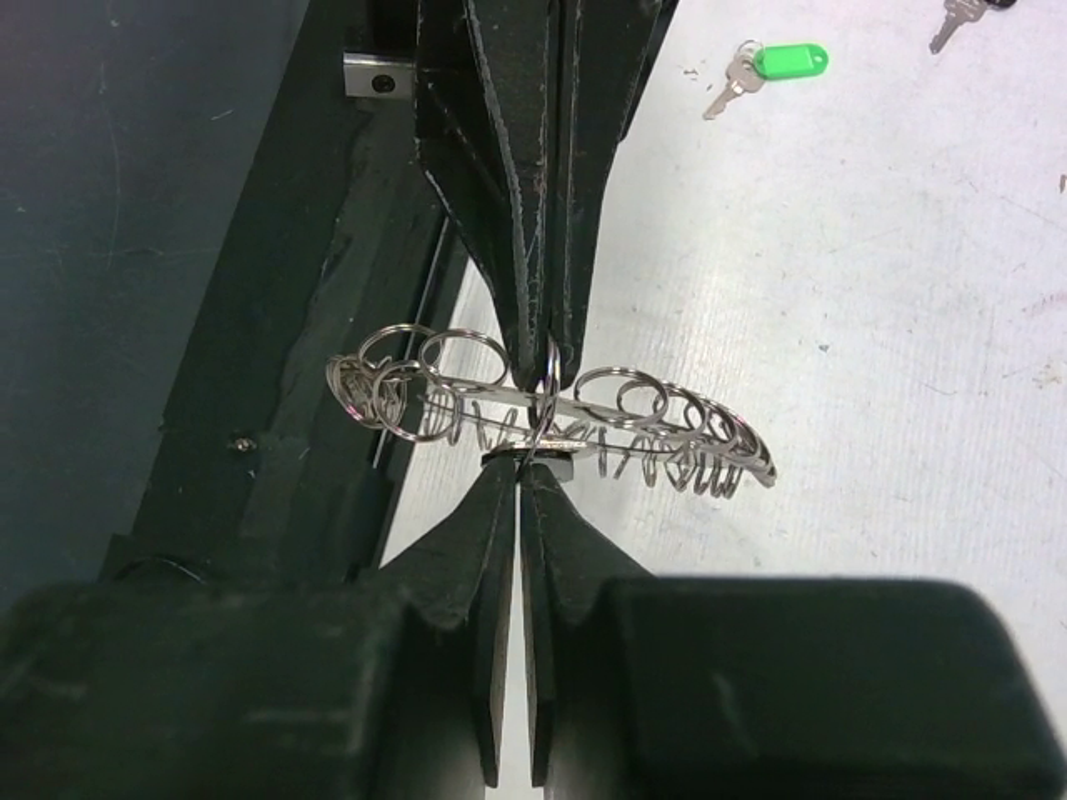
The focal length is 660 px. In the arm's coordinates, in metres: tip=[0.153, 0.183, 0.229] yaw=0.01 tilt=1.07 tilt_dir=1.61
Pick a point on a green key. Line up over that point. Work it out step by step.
Green key: at (779, 62)
Where the gripper would land: (542, 510)
Gap right in the picture ≈ 0.154 m
Gap up in the picture ≈ 0.284 m
Picture right, in the arm's axes = (cos(yaw), sin(yaw)) = (cos(0.01), sin(0.01)) = (1.000, 0.010)
Picture up, in the arm's axes = (-sin(yaw), cos(yaw)) = (-0.010, 1.000)
Move = gap right × picture right + gap up × picture up = 0.154 × (1.000, 0.010) + 0.284 × (-0.010, 1.000) = (0.151, 0.286) m
New position = tip + move = (0.153, 0.183) + (0.151, 0.286) = (0.304, 0.469) m
Length of the move = √(0.151² + 0.286²) = 0.323 m
Lined up to begin with (within 0.02 m)? 0.323 ≥ 0.02, so no
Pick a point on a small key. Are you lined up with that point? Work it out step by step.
Small key: at (742, 79)
Where the gripper would land: (542, 510)
Gap right in the picture ≈ 0.131 m
Gap up in the picture ≈ 0.276 m
Picture right, in the arm's axes = (cos(yaw), sin(yaw)) = (cos(0.01), sin(0.01)) = (1.000, 0.010)
Picture up, in the arm's axes = (-sin(yaw), cos(yaw)) = (-0.010, 1.000)
Move = gap right × picture right + gap up × picture up = 0.131 × (1.000, 0.010) + 0.276 × (-0.010, 1.000) = (0.128, 0.277) m
New position = tip + move = (0.153, 0.183) + (0.128, 0.277) = (0.281, 0.460) m
Length of the move = √(0.128² + 0.277²) = 0.305 m
Lined up (within 0.02 m)? 0.305 ≥ 0.02, so no
